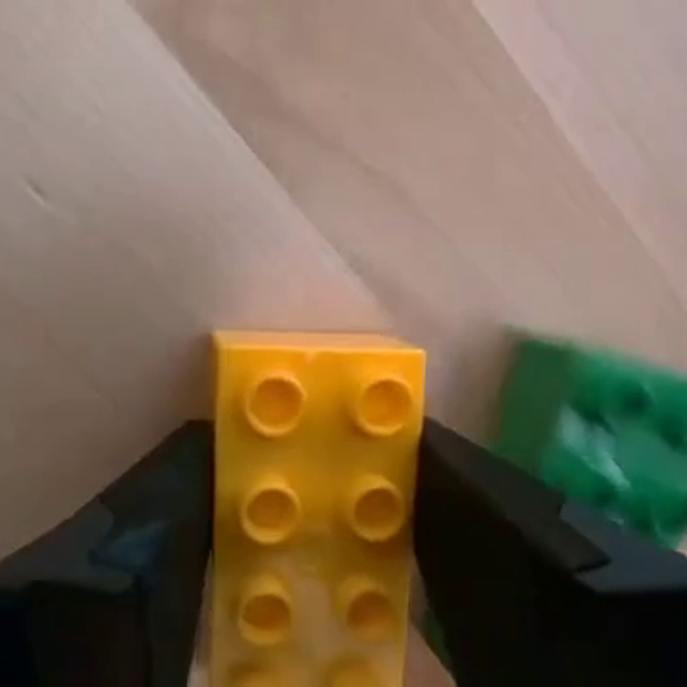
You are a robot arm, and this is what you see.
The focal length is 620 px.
Starting at the long yellow brick seen at (313, 500) in the picture, which horizontal direction leads away from the green brick seen at (611, 443), right or left?
left
Assuming grippers parked at each side edge of the image and the closer one picks things up, will the left gripper pick up the green brick seen at (611, 443)?
no
